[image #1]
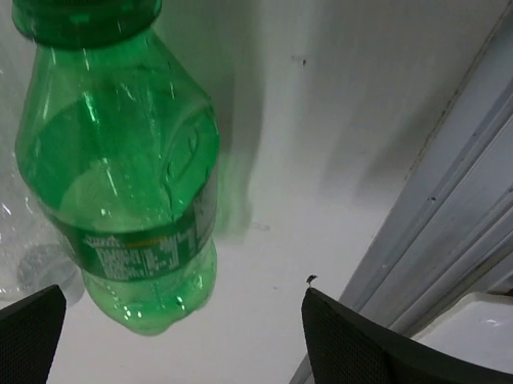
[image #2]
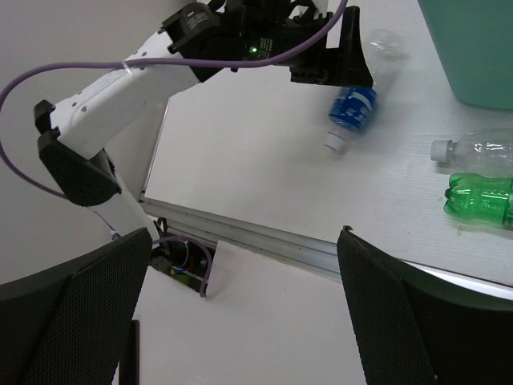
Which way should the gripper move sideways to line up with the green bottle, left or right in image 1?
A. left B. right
A
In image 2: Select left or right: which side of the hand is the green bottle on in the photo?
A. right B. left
A
